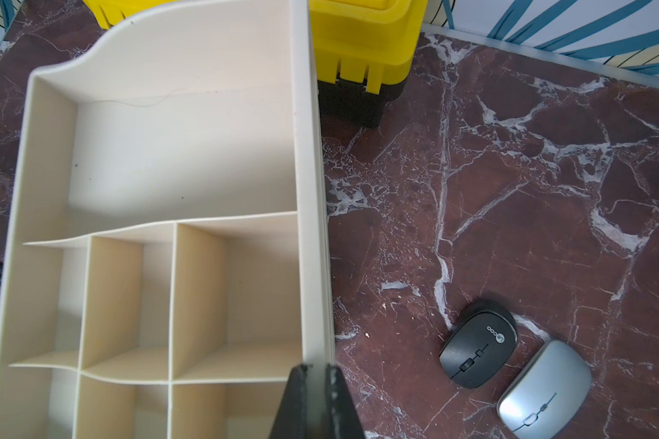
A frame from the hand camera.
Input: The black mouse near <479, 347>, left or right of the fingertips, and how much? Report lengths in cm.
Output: 18.5 centimetres right
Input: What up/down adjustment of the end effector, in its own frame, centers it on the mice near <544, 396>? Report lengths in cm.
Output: 21.6 centimetres down
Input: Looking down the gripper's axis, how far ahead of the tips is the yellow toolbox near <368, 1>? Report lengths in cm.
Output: about 22.6 centimetres
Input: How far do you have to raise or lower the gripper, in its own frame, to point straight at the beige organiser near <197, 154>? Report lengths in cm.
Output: 4.4 centimetres up
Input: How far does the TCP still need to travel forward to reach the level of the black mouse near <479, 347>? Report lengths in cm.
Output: about 16.8 centimetres
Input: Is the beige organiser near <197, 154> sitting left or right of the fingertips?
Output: left
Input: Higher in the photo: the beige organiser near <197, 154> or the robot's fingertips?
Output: the beige organiser near <197, 154>
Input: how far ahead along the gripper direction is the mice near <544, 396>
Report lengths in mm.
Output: about 139 millimetres
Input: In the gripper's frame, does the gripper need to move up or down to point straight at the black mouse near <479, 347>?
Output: down
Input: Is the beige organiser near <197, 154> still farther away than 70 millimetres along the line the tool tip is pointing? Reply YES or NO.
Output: YES
